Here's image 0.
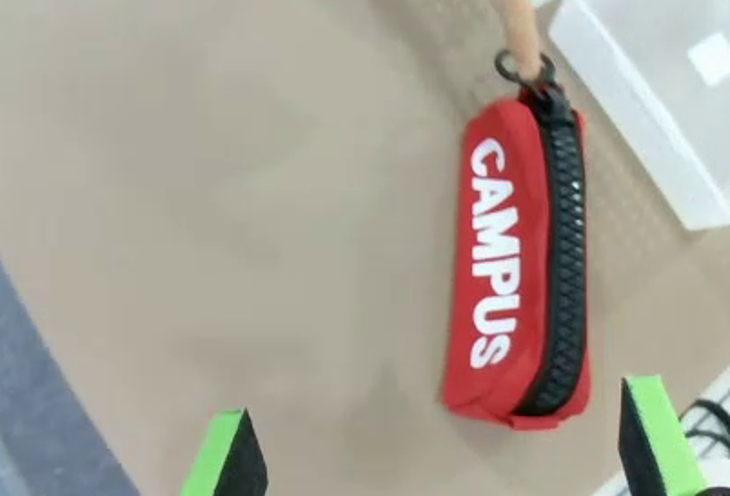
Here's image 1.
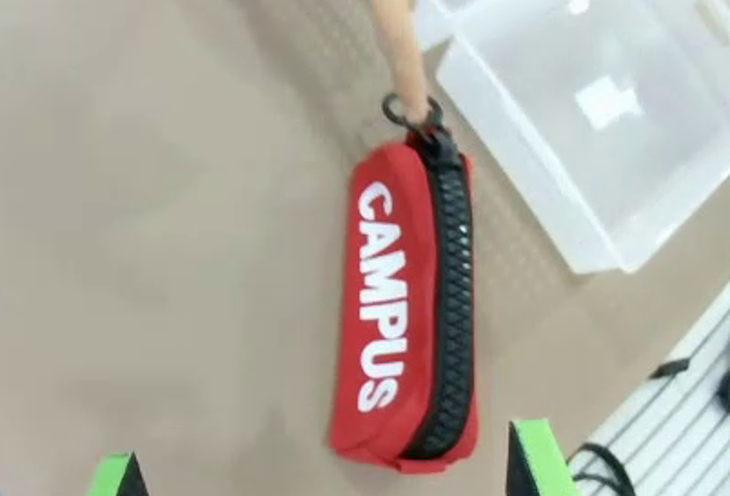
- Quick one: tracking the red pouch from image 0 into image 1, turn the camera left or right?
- left
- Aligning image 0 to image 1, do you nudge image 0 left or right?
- left
